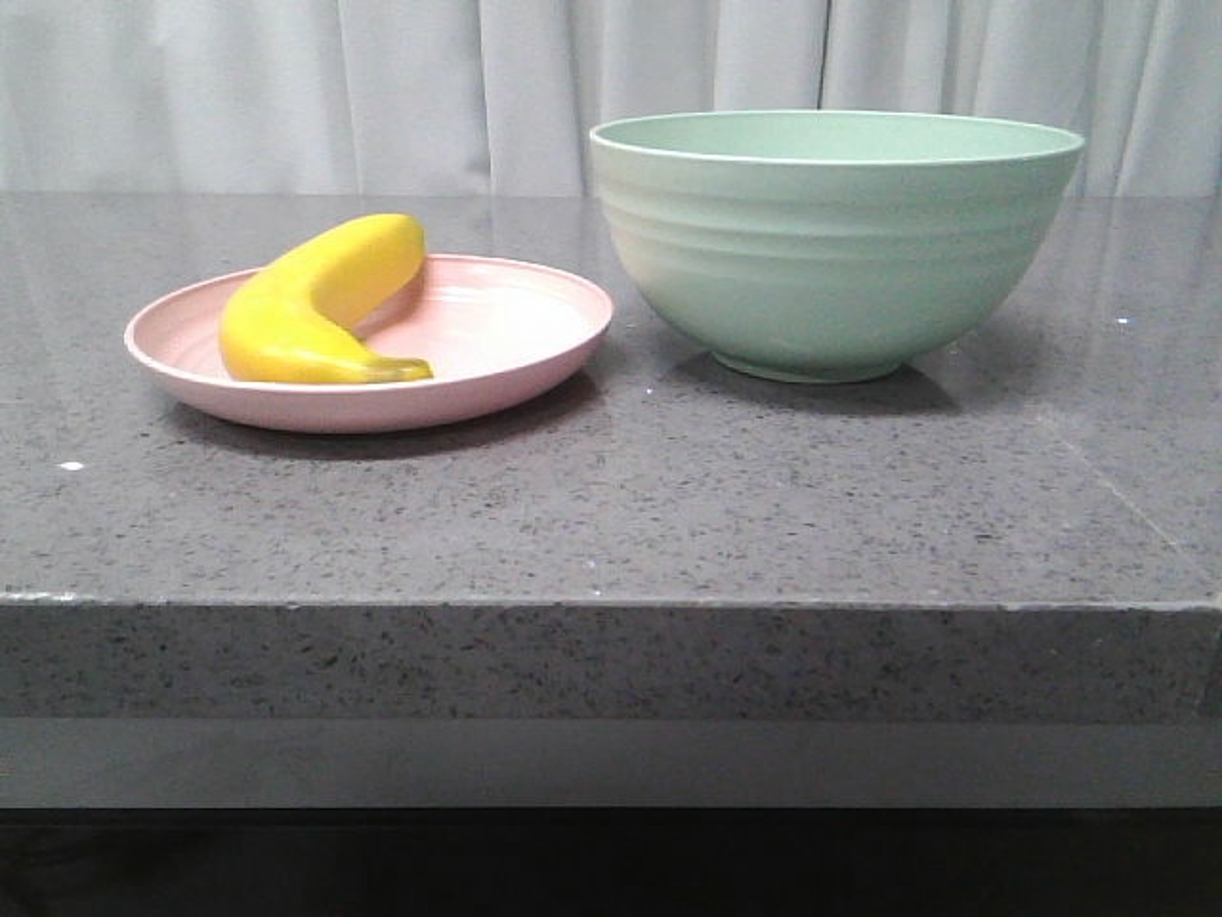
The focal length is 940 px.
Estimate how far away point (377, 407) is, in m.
0.32
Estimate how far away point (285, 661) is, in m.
0.26
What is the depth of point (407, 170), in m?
0.83
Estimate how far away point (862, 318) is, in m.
0.34
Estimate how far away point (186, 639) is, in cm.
25.7
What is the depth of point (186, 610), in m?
0.25
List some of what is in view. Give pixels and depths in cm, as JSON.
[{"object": "pale curtain", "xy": [100, 98], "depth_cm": 80.5}]
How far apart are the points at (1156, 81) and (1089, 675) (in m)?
0.73
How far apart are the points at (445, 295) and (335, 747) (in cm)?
26.2
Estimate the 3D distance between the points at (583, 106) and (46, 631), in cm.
69.8
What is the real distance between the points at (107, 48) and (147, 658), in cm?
72.9
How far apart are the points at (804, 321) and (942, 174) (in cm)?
6.7
